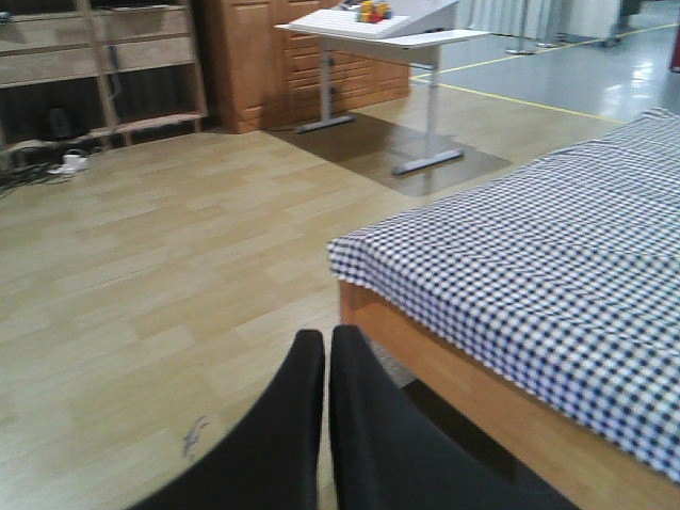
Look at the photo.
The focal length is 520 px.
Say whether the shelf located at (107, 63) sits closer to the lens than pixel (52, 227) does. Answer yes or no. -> no
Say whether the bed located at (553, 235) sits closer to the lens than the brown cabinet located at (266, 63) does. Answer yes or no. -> yes
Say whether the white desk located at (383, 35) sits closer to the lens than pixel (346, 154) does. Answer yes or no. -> yes
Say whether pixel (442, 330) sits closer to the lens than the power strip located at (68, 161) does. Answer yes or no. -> yes
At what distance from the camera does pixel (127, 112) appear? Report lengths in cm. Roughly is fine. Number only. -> 350
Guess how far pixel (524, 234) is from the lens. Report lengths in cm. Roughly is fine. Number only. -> 111
